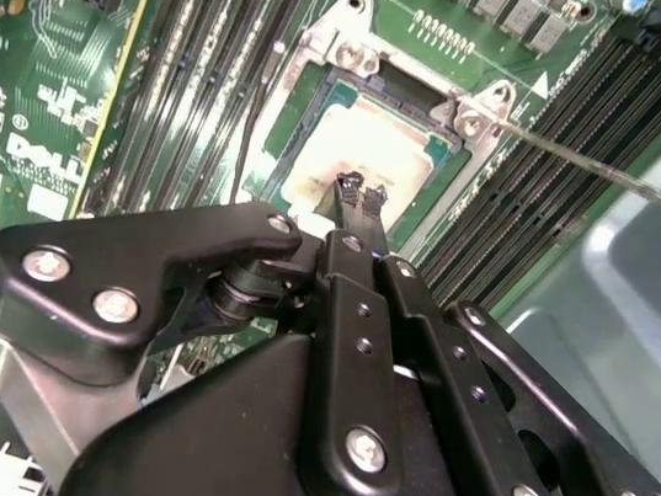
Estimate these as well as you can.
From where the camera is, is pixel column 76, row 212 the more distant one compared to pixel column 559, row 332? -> no
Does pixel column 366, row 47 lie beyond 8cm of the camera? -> yes
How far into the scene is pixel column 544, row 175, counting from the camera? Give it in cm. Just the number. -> 17.3
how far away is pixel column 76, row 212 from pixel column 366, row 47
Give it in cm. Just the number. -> 10.3
